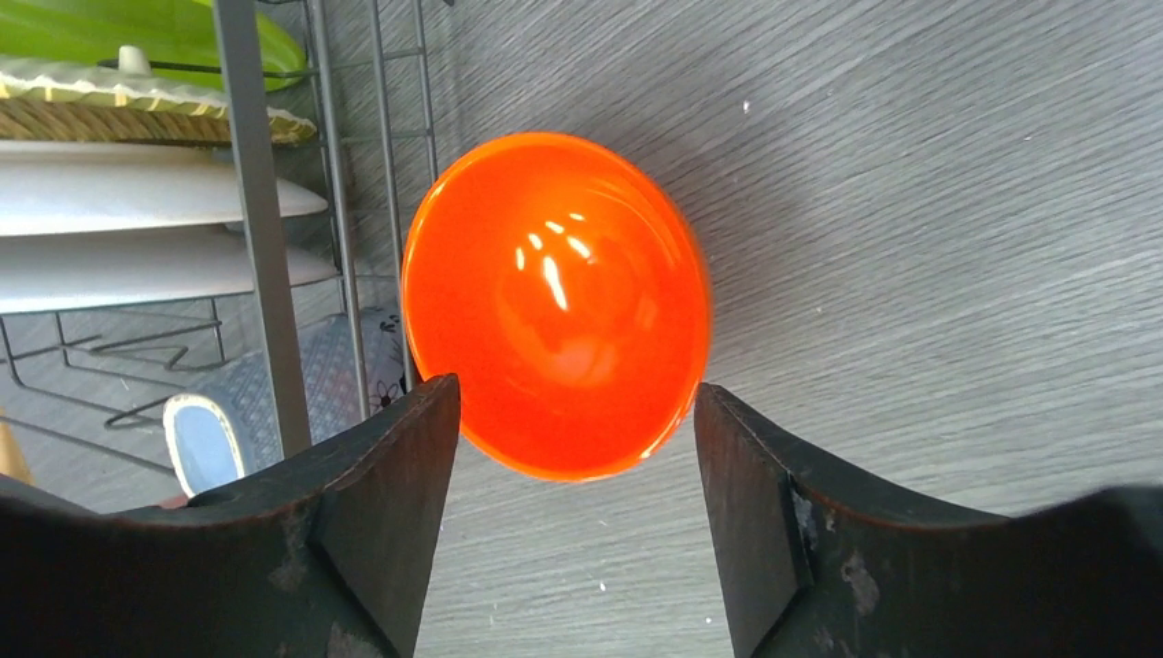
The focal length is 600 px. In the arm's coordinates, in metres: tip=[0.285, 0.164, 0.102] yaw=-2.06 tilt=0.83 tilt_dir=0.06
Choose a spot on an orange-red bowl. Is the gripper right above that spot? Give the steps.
Orange-red bowl: pixel (558, 284)
Where the gripper would land: (653, 355)
Error right in the picture: about -0.040 m
Error up in the picture: about 0.020 m
Picture right, in the arm's axes = (cos(yaw), sin(yaw)) = (cos(-2.06), sin(-2.06)) = (-0.470, -0.883)
Picture up, in the arm's axes = (-sin(yaw), cos(yaw)) = (0.883, -0.470)
Move = error right * picture right + error up * picture up = -0.040 * (-0.470, -0.883) + 0.020 * (0.883, -0.470) = (0.036, 0.026) m
Goal = tip + move = (0.285, 0.164) + (0.036, 0.026) = (0.321, 0.190) m
Distance to move = sqrt(0.036^2 + 0.026^2) = 0.044 m
Lined up (within 0.02 m)? 0.044 >= 0.02, so no
